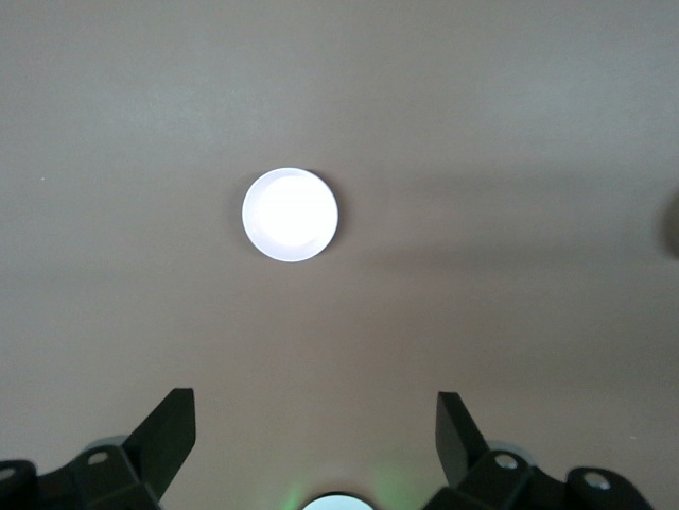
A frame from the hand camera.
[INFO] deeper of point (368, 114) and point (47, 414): point (47, 414)
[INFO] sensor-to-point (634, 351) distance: 60.9 cm
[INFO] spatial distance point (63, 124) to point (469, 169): 53.1 cm
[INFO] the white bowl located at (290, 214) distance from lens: 55.3 cm
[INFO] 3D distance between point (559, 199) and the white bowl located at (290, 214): 36.4 cm
